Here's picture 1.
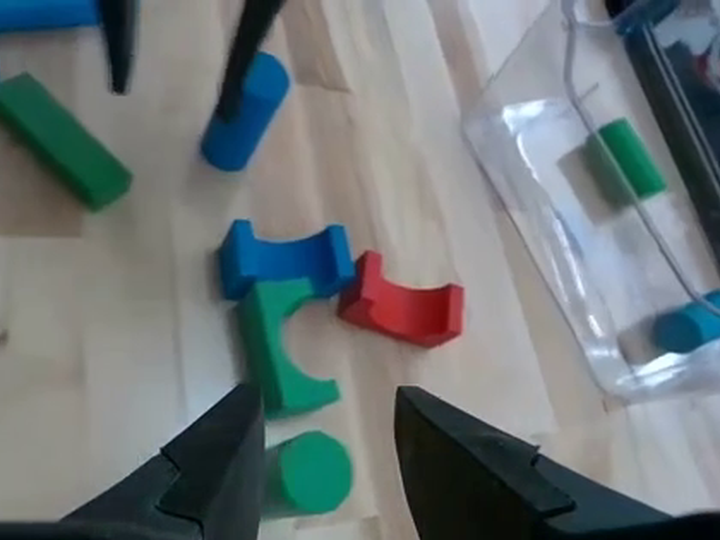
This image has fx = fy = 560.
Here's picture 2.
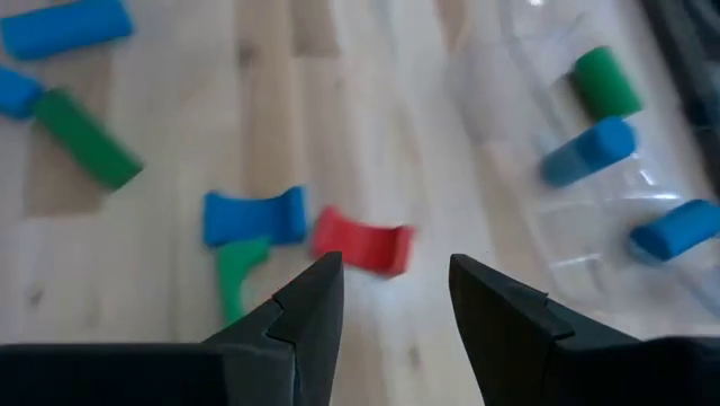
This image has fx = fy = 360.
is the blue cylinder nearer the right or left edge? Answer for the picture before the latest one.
right

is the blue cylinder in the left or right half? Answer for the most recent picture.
right

